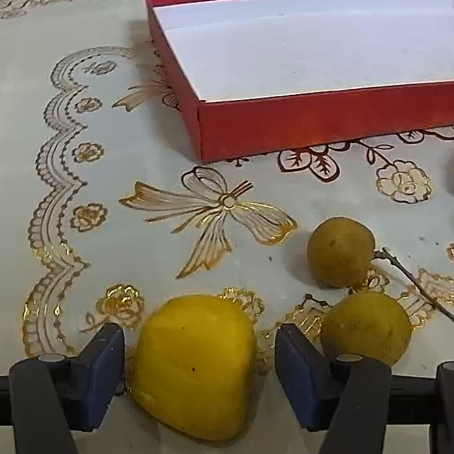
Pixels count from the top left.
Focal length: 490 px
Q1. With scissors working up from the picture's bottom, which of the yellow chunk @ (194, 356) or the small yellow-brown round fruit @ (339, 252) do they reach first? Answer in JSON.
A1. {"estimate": "the yellow chunk"}

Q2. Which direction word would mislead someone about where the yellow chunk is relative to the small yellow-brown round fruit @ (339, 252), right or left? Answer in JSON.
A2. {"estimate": "right"}

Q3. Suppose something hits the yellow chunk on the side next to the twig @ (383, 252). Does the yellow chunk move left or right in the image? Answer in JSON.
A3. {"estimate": "left"}

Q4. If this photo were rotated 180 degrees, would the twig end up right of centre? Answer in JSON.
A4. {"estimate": "no"}

